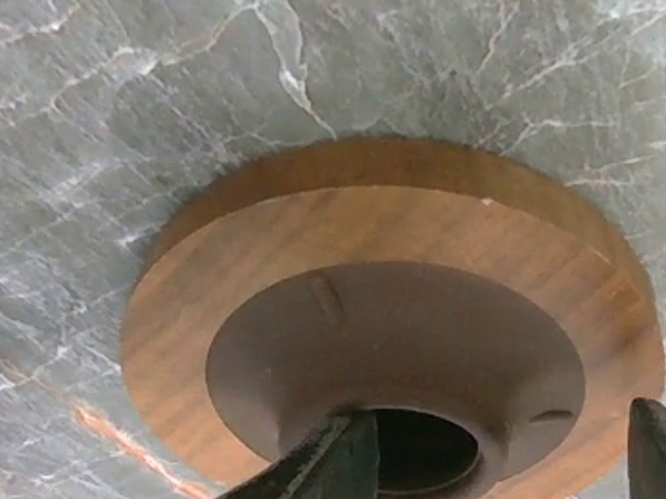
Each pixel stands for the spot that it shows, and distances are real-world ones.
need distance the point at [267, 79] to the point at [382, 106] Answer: Approximately 0.017m.
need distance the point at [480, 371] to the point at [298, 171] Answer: Approximately 0.045m.
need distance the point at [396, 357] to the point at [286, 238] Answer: Approximately 0.027m.
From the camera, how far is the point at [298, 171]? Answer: Approximately 0.131m.
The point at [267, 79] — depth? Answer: Approximately 0.129m.
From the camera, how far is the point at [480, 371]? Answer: Approximately 0.140m.
